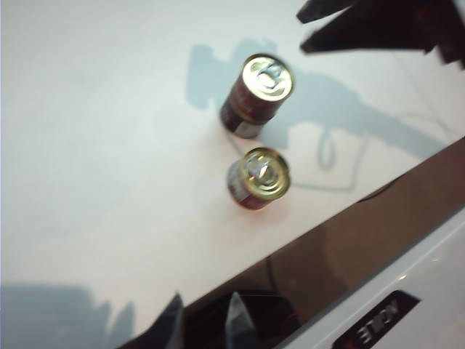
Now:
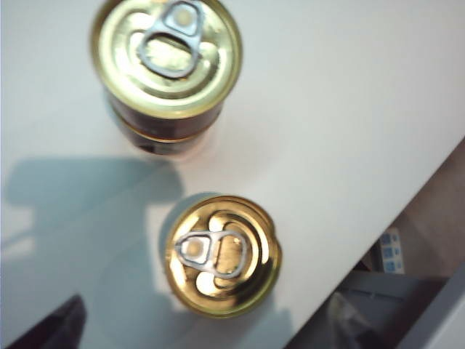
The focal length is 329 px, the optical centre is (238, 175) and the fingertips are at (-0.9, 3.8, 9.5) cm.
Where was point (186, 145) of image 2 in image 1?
[252, 131]
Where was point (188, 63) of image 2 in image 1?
[273, 85]
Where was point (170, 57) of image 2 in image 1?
[267, 81]
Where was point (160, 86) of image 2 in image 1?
[262, 89]
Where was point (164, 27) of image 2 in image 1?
[267, 70]
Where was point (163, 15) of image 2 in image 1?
[267, 66]
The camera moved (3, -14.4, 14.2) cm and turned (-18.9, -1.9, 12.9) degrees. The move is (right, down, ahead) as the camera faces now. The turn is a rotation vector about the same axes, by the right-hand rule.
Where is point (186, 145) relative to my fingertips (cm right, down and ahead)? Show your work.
Match in image 1: (252, 131)
Lens distortion: small
With the camera's turn undone = (252, 131) rotated by (18.9, 1.9, -12.9) degrees = (241, 8)
Parallax in y = 8 - 145 = -137 px
Pixels from centre = 8 - 175 = -167 px
Depth = (focal length * move down - pixels from centre * move ahead) / parallax = (329 * (-14.4) - (-167) * 14.2) / (-137) = (-4737.6 - (-2371.4)) / (-137) = -2366.2 / (-137) = 17.3 cm
Right of the camera = (x - centre x) * depth / focal length = (186 - 238) * 17.3 / 329 = -2.7 cm
Down from the camera = (y - centre y) * depth / focal length = (145 - 175) * 17.3 / 329 = -1.6 cm
Offset = (right, down, depth) - fingertips = (-2.7, -1.6, 17.3) - (-0.9, 3.8, 9.5) = (-1.8, -5.4, 7.8) cm
Would the fingertips close on that exact spot? no
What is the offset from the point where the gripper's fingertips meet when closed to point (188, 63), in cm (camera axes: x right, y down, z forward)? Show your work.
Match in image 1: (273, 85)
Lens distortion: small
With the camera's turn undone = (273, 85) rotated by (18.9, 1.9, -12.9) degrees = (253, -57)
Parallax in y = -57 - 63 = -120 px
Pixels from centre = -57 - 175 = -232 px
Depth = (focal length * move down - pixels from centre * move ahead) / parallax = (329 * (-14.4) - (-232) * 14.2) / (-120) = (-4737.6 - (-3294.4)) / (-120) = -1443.2 / (-120) = 12.0 cm
Right of the camera = (x - centre x) * depth / focal length = (188 - 238) * 12.0 / 329 = -1.8 cm
Down from the camera = (y - centre y) * depth / focal length = (63 - 175) * 12.0 / 329 = -4.1 cm
Offset = (right, down, depth) - fingertips = (-1.8, -4.1, 12.0) - (-0.9, 3.8, 9.5) = (-0.9, -7.9, 2.5) cm
Would the fingertips close on that exact spot? no
